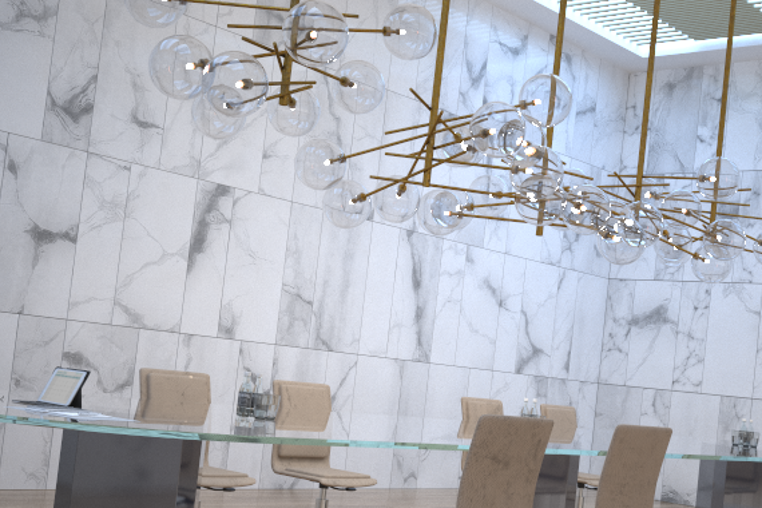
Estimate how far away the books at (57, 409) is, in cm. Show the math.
Edges: (22, 405), (93, 412)
True size ~ 27.0 cm
Size in the image = sqrt((93 - 22)**2 + (412 - 405)**2) = 71 px
Focal length ~ 1190 px
Depth = focal length * true size / size in the image = 1190 * 27.0 / 71 = 452.5 cm
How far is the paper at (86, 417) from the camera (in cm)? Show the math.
Edges: (42, 416), (130, 418)
True size ~ 32.8 cm
Size in the image = sqrt((130 - 42)**2 + (418 - 416)**2) = 88 px
Depth = focal length * true size / size in the image = 1190 * 32.8 / 88 = 443.5 cm
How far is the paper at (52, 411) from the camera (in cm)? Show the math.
Edges: (7, 407), (109, 416)
True size ~ 38.9 cm
Size in the image = sqrt((109 - 7)**2 + (416 - 407)**2) = 102 px
Depth = focal length * true size / size in the image = 1190 * 38.9 / 102 = 453.8 cm
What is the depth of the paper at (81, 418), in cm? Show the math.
Edges: (54, 417), (119, 419)
True size ~ 24.2 cm
Size in the image = sqrt((119 - 54)**2 + (419 - 417)**2) = 65 px
Depth = focal length * true size / size in the image = 1190 * 24.2 / 65 = 443.0 cm
